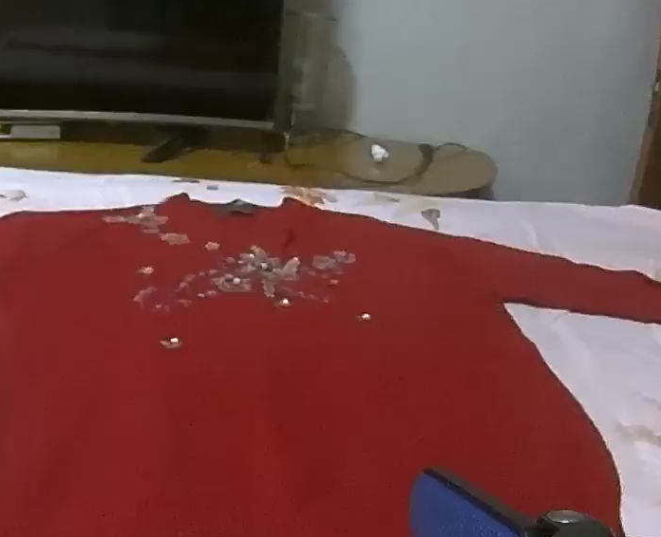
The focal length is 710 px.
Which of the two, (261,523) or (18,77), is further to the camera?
(18,77)

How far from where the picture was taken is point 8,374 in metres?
0.420

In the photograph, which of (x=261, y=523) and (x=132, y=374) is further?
(x=132, y=374)

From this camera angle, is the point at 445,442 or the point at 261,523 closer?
the point at 261,523

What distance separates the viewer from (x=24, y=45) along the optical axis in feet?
3.799

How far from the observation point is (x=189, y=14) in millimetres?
1198

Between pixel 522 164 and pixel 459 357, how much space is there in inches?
49.91

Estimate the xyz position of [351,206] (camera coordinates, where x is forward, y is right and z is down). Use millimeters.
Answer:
(852, 26, -73)

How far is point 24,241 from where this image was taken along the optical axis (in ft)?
2.006

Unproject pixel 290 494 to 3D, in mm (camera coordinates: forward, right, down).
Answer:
(366, -19, 119)

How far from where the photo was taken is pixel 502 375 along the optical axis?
0.515 m

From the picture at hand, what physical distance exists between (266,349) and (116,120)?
89.2 centimetres

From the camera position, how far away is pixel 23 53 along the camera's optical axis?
1.165 metres

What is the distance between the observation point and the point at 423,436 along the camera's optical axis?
0.433 metres

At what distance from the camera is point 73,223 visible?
66.9 centimetres

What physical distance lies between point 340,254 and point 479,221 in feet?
0.834

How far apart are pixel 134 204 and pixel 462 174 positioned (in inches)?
33.05

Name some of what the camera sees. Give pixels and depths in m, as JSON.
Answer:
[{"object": "red sweater", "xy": [275, 403], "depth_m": 0.440}]
